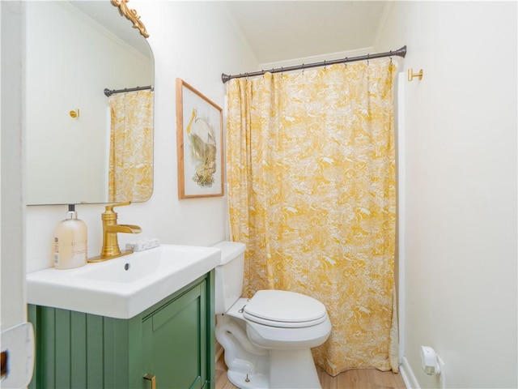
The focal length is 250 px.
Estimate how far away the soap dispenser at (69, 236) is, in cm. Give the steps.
Opposite edges: (70, 204), (69, 268)
Actual size ≈ 18.9 cm
Size in the image = √((70 − 69)² + (268 − 204)²) = 64 px
Depth = focal length × actual size / size in the image = 250 × 18.9 / 64 = 73.8 cm
